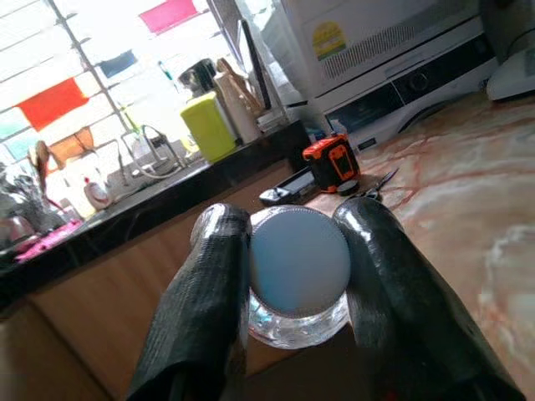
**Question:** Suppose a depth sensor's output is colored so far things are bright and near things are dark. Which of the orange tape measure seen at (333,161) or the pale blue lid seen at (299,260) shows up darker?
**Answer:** The pale blue lid.

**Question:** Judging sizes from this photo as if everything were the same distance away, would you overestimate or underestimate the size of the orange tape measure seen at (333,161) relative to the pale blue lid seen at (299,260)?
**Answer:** Underestimate.

